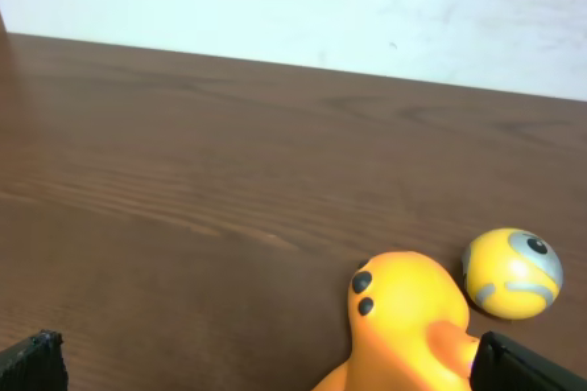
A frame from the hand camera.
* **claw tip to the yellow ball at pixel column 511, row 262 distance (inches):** 8.6
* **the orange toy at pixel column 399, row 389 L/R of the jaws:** right
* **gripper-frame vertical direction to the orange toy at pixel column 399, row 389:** down
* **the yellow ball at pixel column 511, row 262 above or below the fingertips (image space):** above
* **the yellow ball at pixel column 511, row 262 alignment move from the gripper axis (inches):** right: 5.9 / down: 2.8
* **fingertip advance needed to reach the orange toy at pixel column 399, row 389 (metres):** 0.063
